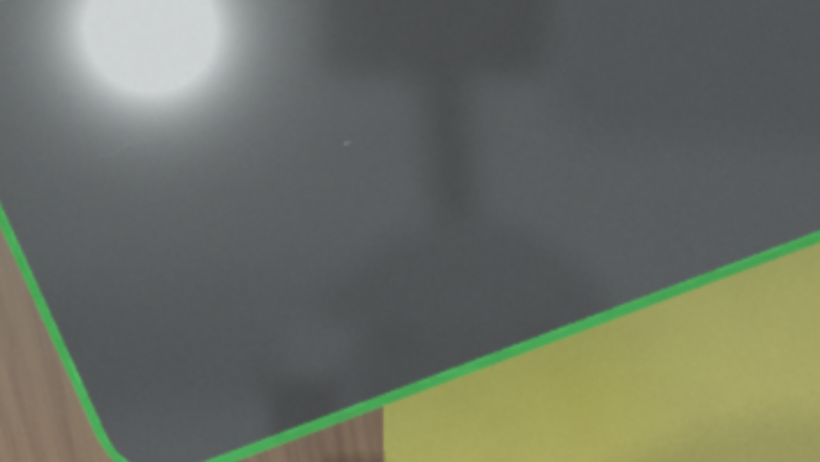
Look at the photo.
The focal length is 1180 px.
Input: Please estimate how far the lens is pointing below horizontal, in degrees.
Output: 79
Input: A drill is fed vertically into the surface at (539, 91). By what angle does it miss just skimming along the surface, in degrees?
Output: 90
